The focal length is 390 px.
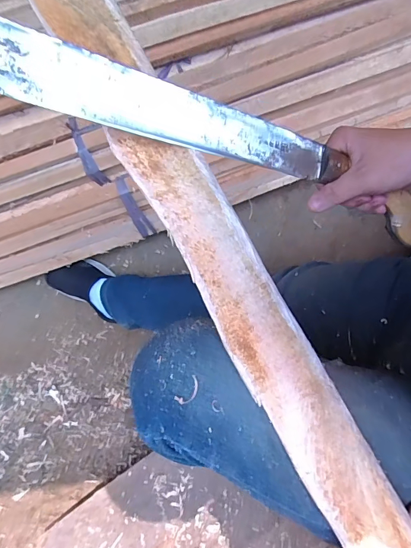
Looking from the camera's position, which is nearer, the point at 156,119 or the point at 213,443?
the point at 156,119

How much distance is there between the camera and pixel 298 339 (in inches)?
12.07

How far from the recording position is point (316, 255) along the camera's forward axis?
0.94m

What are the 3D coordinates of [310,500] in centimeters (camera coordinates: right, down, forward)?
(8.6, 18.2, 32.5)

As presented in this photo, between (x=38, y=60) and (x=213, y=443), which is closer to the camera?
(x=38, y=60)

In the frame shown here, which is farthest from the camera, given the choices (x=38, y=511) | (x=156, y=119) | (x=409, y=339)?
(x=38, y=511)

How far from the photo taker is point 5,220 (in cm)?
82.1

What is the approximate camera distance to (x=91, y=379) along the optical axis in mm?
1002

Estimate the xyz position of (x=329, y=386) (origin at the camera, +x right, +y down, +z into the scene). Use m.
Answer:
(0.099, 0.088, 0.311)

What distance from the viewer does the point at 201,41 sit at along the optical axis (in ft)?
2.20

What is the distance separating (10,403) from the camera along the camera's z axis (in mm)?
1007

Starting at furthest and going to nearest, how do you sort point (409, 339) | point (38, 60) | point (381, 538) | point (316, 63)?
point (316, 63) > point (409, 339) > point (381, 538) > point (38, 60)

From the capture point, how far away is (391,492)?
0.32 meters

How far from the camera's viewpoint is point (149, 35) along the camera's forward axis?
657 millimetres

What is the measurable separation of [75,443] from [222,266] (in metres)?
0.83

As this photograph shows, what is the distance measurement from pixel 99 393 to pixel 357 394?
2.546 ft

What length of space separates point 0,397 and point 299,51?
1.03m

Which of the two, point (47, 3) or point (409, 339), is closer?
point (47, 3)

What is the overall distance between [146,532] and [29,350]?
1.679 ft

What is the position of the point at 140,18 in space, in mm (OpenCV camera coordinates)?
(-109, -440, 645)

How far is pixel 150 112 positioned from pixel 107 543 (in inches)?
28.80

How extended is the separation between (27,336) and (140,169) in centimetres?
82.7

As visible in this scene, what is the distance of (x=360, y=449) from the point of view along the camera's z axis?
1.024 feet
